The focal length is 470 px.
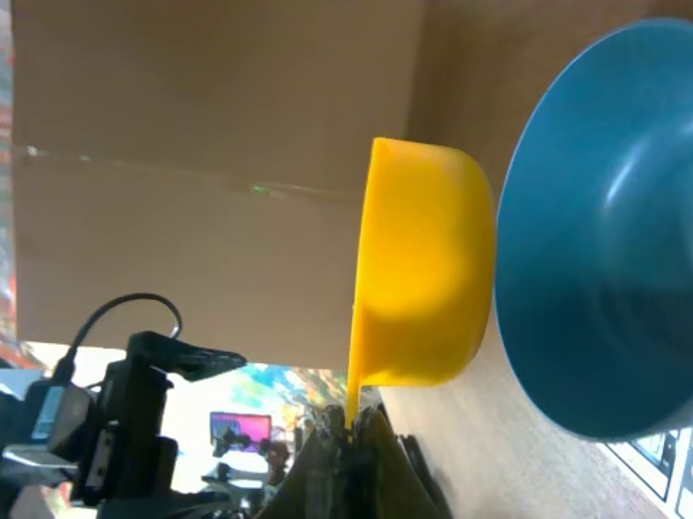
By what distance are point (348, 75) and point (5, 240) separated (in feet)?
7.034

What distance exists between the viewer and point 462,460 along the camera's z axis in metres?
0.531

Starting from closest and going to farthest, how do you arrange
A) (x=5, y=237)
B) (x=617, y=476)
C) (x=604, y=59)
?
(x=604, y=59) → (x=617, y=476) → (x=5, y=237)

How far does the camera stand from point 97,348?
984mm

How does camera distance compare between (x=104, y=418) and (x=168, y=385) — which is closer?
(x=104, y=418)

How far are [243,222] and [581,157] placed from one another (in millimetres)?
802

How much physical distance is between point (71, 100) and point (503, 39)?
799 mm

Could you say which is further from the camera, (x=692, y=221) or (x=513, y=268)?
(x=513, y=268)

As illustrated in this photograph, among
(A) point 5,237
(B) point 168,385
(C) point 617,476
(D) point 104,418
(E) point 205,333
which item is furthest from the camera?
(A) point 5,237

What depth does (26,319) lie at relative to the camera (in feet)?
3.288

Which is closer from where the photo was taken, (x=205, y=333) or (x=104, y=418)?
(x=104, y=418)

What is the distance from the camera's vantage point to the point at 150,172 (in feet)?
3.091

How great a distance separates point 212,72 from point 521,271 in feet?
2.685

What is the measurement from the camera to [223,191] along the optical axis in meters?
0.960

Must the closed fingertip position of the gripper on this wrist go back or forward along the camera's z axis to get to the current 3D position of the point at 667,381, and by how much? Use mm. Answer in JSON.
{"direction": "forward", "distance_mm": 113}

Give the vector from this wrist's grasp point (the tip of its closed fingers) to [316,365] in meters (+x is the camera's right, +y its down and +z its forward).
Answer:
(-0.069, 0.207, 0.977)

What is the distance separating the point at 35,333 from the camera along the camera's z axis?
1013 mm

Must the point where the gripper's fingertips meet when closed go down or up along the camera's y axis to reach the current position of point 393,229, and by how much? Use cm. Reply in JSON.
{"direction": "up", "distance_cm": 4.1}

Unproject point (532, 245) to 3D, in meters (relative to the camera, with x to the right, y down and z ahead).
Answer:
(0.110, -0.008, 0.274)

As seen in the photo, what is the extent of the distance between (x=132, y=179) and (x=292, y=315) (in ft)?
1.407

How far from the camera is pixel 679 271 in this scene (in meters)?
0.220

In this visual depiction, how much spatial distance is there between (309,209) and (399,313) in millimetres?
899

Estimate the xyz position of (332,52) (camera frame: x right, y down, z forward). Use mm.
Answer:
(-26, -408, 921)

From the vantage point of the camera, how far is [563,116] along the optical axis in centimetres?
23.8

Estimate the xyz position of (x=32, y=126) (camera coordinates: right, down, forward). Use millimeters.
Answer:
(-604, -257, 910)

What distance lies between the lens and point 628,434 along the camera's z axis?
0.163 meters

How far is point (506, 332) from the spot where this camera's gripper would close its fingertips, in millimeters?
187
